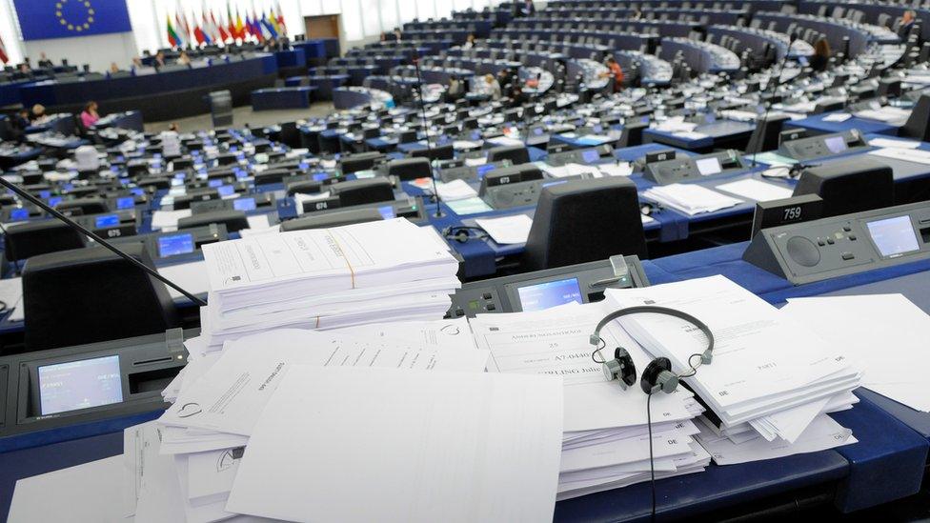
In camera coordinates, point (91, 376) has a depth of 104.9 cm.
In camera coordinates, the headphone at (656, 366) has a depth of 83.2 cm.
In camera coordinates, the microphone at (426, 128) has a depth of 226.5 cm.
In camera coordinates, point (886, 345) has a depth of 102.1 cm.
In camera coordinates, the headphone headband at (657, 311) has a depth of 95.1 cm.
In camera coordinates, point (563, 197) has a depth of 174.2 cm.
